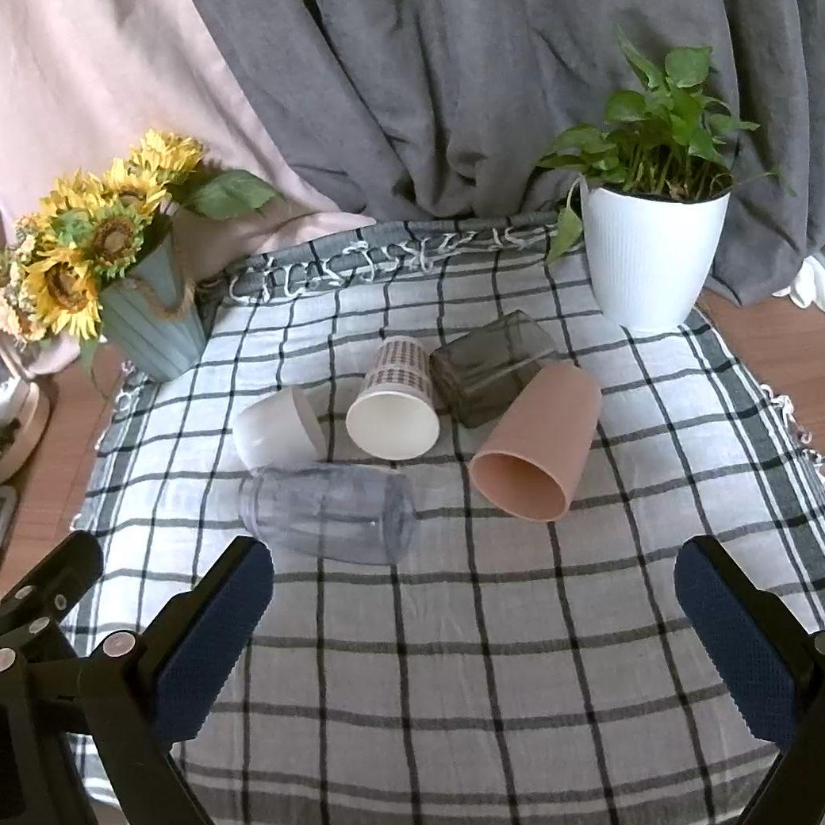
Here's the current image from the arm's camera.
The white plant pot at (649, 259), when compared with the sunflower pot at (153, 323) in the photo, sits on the right.
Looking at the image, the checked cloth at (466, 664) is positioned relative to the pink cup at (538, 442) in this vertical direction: down.
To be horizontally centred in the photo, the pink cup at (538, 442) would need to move left.
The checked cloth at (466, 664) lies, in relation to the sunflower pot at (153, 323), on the right side of it in the image.
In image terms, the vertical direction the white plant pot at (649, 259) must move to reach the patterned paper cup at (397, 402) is down.
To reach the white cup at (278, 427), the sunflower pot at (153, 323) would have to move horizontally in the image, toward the right.
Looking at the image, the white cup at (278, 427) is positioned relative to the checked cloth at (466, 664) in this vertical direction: up.
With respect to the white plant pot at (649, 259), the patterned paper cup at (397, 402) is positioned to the left in the frame.
